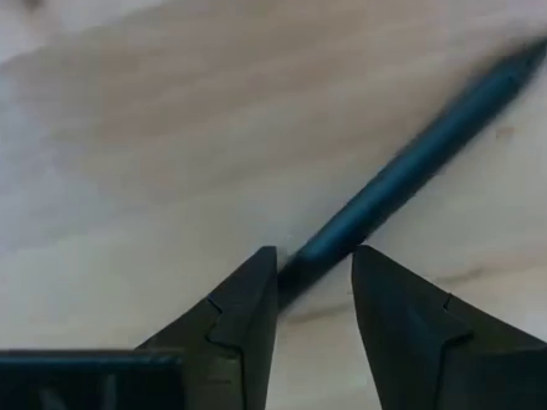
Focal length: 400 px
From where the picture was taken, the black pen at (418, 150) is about 9.5 centimetres away.
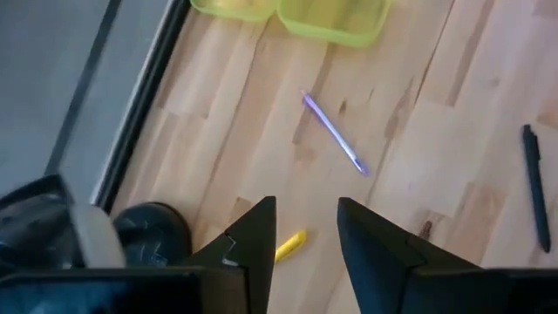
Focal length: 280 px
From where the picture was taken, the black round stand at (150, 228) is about 38.8 centimetres away.
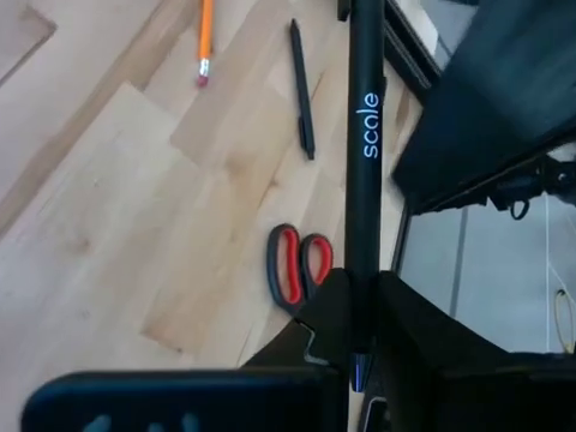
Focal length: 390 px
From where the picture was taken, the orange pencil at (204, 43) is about 31.3 centimetres away.
